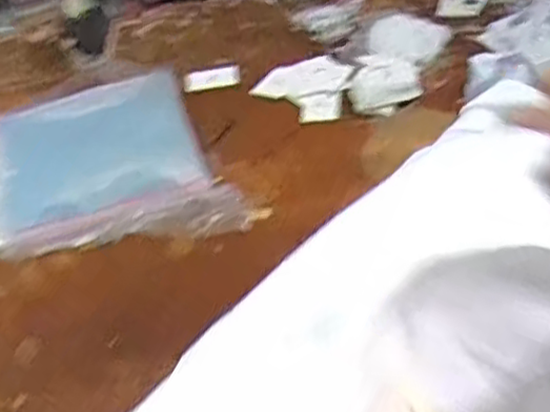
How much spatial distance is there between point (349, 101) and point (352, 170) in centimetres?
18.2

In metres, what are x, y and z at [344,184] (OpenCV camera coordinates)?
(0.103, -0.032, 1.089)

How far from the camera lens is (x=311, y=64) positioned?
1.355 metres

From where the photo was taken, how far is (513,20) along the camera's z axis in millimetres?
1350

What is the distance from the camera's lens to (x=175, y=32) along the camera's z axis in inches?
56.65

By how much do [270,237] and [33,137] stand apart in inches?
18.15

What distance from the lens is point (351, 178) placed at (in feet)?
3.593

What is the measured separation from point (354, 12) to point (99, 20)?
521mm

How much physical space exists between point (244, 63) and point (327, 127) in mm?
316

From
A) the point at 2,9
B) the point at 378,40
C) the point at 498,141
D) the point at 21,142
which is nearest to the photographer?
the point at 498,141

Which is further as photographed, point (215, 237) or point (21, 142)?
point (21, 142)

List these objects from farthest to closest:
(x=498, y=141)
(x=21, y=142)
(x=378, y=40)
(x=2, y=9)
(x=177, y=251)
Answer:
(x=2, y=9) → (x=378, y=40) → (x=21, y=142) → (x=177, y=251) → (x=498, y=141)

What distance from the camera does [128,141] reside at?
1216mm

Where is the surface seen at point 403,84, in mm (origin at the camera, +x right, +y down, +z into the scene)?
(218, -206, 1240)

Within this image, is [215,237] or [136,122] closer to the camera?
[215,237]

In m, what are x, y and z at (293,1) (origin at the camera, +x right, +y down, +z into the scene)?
(0.041, -0.441, 1.584)

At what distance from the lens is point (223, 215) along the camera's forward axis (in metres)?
1.047

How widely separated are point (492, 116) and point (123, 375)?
0.644 meters

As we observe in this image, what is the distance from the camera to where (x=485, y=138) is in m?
0.345

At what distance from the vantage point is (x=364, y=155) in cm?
119.2

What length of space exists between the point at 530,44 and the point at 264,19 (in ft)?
1.655

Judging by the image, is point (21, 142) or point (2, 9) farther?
point (2, 9)

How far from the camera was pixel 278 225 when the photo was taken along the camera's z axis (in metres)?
1.039
